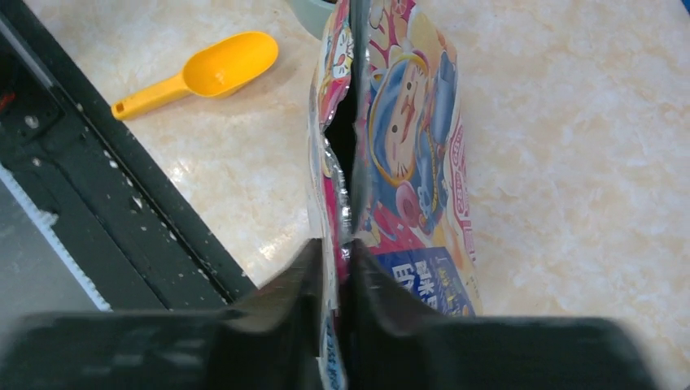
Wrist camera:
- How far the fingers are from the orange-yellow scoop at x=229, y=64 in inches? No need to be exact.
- The fingertips are 15 in from the orange-yellow scoop at x=229, y=64.
